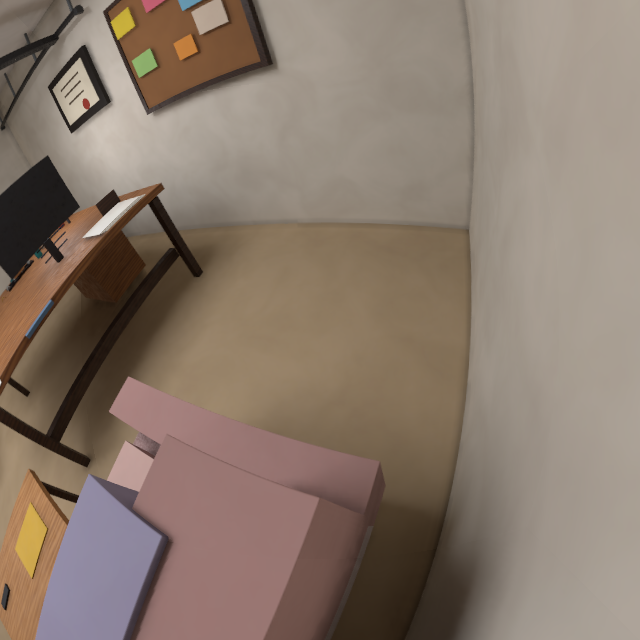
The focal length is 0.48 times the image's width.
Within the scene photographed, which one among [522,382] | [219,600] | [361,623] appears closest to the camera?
[219,600]

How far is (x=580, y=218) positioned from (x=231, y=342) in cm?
164.5

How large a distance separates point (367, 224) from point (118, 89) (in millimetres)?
2348

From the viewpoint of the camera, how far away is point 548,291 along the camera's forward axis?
373mm

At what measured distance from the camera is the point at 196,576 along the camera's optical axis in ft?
0.596

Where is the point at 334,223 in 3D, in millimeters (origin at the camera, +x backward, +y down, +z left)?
(-2176, -714, -107)

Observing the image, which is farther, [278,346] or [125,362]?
[125,362]

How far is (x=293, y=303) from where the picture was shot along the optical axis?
5.723 feet

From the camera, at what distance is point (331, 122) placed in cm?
155.4

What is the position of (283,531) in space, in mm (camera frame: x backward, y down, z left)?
(-202, 169, 29)

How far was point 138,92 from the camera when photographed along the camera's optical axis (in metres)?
1.535

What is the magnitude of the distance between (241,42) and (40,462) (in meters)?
3.072

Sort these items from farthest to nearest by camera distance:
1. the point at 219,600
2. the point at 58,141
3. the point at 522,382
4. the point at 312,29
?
the point at 58,141
the point at 312,29
the point at 522,382
the point at 219,600

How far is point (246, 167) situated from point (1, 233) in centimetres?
171.9

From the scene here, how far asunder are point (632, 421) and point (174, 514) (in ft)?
1.306

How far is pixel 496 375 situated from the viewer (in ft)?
2.209

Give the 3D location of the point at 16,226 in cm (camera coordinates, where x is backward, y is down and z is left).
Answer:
(-104.6, -52.8, 171.2)

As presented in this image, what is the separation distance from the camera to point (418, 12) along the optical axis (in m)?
0.875

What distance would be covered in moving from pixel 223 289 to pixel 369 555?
1753mm

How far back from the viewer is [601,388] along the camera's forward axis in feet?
0.632

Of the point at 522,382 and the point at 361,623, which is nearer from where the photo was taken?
the point at 522,382

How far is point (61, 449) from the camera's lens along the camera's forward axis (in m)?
1.156
